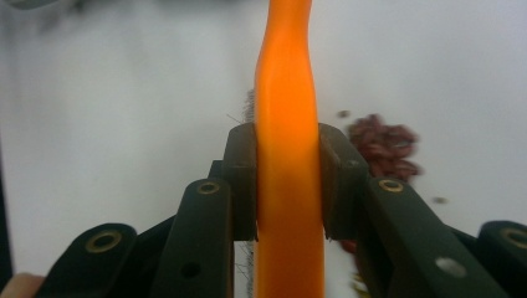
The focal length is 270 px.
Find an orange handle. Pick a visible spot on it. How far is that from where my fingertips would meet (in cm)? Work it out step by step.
Where the fingertips would meet: pixel (284, 169), depth ≈ 11.2 cm
Orange handle: pixel (290, 245), depth ≈ 8.6 cm
Ahead = object depth - fingertip depth = 8.6 - 11.2 = -2.6 cm
Right of the fingertips ≈ 0.0 cm
Down from the fingertips ≈ 2.2 cm
Straight-line distance = sqrt(ahead^2 + right^2 + down^2) = sqrt((-2.6)^2 + 0.0^2 + 2.2^2) = 3.4 cm
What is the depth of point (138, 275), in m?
0.06
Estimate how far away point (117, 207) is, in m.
0.19
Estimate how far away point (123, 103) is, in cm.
20.8
